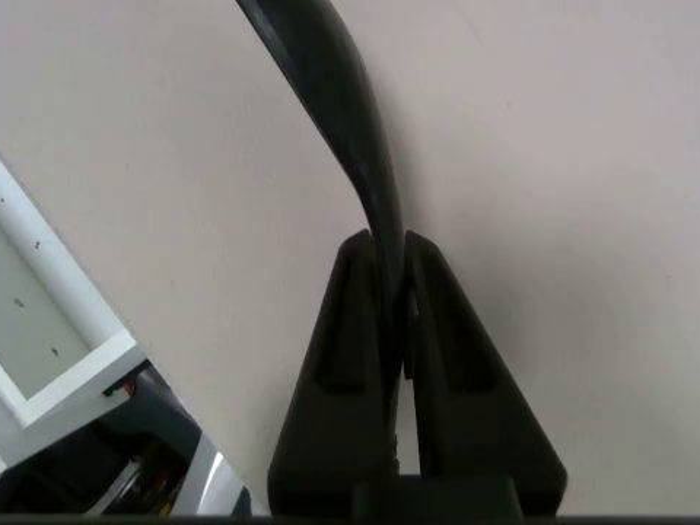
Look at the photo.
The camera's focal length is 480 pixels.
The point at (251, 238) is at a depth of 13.5 centimeters.
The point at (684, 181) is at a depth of 14.6 centimeters.
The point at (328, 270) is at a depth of 13.6 centimeters.
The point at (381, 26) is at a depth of 14.0 centimeters.
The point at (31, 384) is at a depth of 42.4 centimeters.
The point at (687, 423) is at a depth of 14.2 centimeters.
